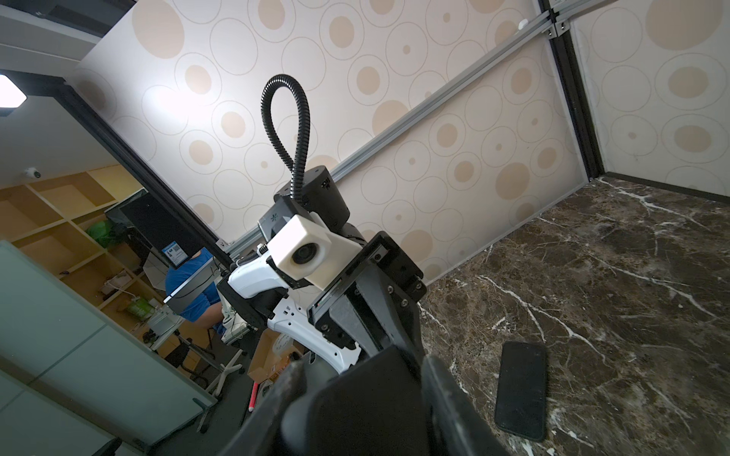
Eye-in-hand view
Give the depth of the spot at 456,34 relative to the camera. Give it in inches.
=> 24.5 inches
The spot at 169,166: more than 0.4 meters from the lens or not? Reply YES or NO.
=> YES
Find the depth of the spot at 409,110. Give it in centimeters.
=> 65.0 centimeters
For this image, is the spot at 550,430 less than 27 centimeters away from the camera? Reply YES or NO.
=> NO
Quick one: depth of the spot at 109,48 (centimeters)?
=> 56.6 centimeters
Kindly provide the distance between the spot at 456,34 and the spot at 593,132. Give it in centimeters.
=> 46.0 centimeters
